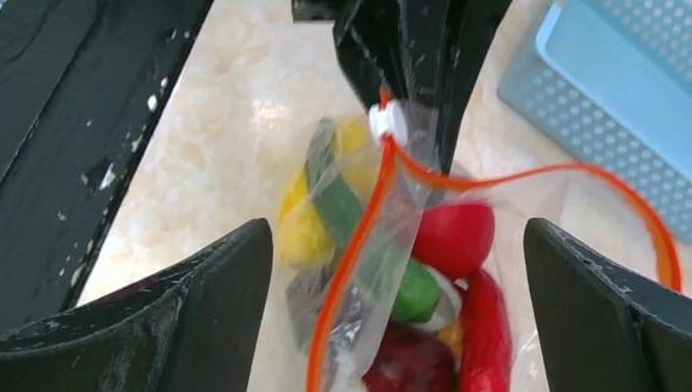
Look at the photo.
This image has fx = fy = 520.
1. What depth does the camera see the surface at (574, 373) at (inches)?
Roughly 4.1 inches
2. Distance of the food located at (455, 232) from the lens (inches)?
Roughly 12.7 inches
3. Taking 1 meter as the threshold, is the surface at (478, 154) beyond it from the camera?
No
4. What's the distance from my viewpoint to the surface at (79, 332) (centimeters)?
Roughly 8.0 centimeters
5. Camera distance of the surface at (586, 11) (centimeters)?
Roughly 56.6 centimeters
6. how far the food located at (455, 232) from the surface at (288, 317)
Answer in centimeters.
Roughly 13.8 centimeters
